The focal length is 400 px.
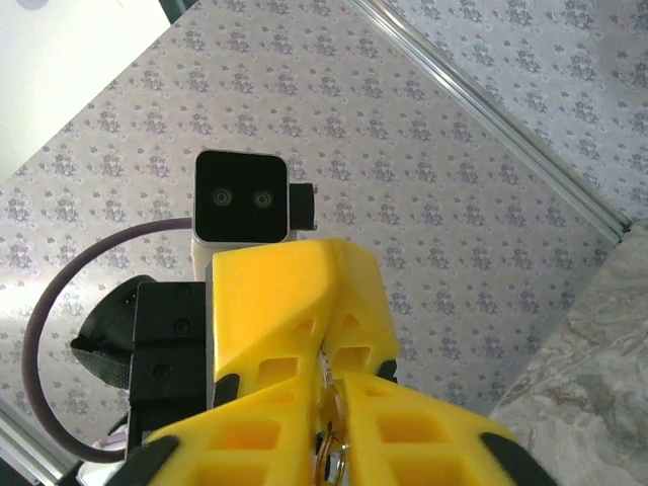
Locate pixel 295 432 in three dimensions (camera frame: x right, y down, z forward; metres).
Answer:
(-0.005, 0.031, 0.065)

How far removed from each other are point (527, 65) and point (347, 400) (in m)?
0.764

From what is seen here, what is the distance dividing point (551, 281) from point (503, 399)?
267 mm

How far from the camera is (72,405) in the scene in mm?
698

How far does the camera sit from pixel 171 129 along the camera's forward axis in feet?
2.502

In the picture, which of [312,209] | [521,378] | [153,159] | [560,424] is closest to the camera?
[312,209]

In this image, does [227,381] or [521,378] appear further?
[521,378]

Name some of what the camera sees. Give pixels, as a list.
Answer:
- key [329,463]

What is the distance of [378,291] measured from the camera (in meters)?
0.104

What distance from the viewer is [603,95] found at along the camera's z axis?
614 millimetres

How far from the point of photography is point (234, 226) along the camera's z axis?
0.175m

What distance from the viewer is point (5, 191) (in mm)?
723

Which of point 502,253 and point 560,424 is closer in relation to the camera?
point 560,424

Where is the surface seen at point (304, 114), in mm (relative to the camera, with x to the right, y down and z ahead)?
(-42, -256, 788)

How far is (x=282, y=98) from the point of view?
78.8cm

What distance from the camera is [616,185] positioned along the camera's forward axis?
739 mm

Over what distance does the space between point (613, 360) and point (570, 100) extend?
0.423 metres

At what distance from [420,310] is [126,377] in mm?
626
